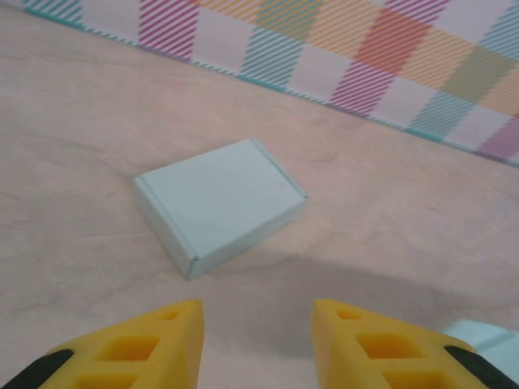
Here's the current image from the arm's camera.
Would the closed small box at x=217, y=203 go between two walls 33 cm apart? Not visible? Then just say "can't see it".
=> Yes.
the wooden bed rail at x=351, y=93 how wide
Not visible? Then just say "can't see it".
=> can't see it
